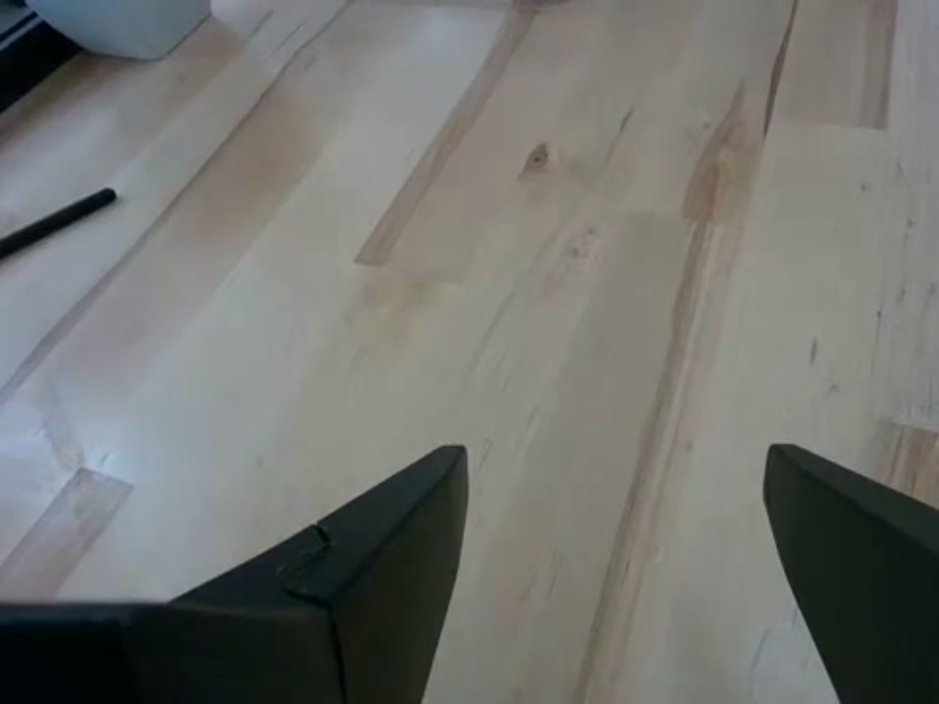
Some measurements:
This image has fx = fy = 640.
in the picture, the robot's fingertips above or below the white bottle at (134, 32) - Below.
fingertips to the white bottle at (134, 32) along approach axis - 244 millimetres.
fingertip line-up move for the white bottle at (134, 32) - Left by 220 millimetres; up by 101 millimetres.
